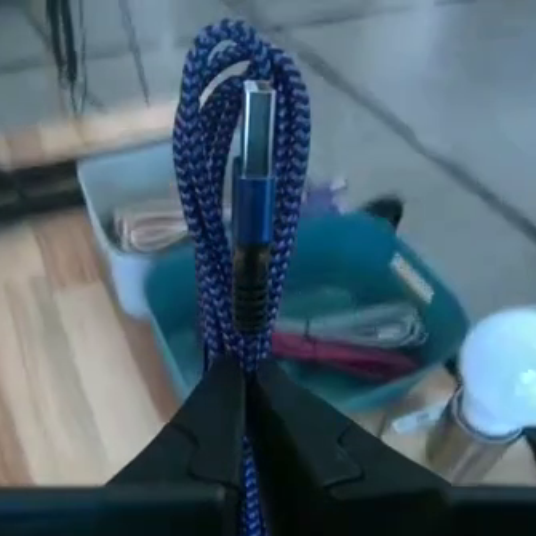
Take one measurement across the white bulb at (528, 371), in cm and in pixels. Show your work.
True size ~ 6.3 cm
Opposite edges: (526, 307), (531, 426)
Size in pixels = sqrt((531 - 526)**2 + (426 - 307)**2) = 119 px
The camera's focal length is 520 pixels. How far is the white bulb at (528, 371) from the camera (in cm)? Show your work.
Distance = focal length * true size / size in pixels = 520 * 6.3 / 119 = 27.5 cm
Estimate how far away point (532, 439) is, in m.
0.364
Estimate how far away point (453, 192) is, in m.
2.042
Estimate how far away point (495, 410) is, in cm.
27.8
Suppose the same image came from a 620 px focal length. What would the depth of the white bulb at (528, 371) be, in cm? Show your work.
Distance = focal length * true size / size in pixels = 620 * 6.3 / 119 = 32.8 cm
